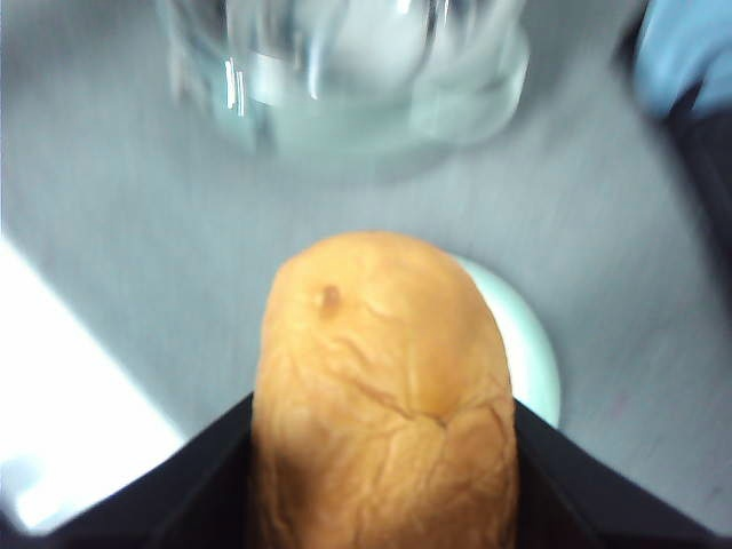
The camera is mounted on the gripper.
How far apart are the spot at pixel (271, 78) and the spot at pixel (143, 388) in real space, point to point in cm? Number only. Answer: 24.9
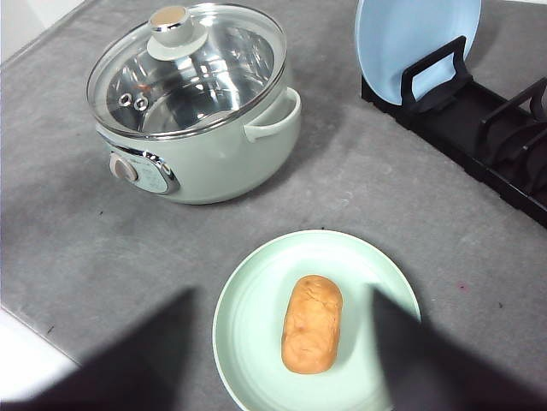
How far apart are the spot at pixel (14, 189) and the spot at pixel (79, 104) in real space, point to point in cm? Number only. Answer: 18.3
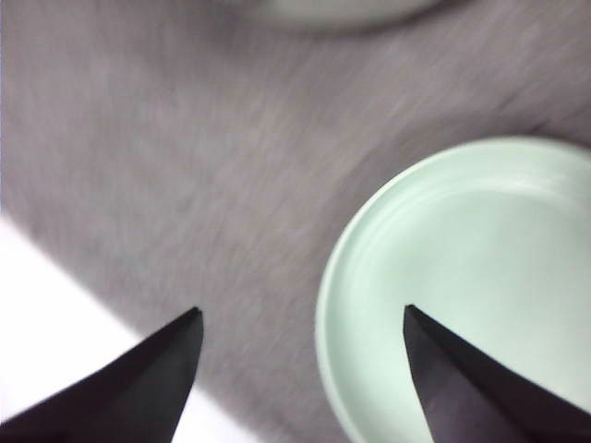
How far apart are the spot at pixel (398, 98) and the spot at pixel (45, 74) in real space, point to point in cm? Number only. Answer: 22.5
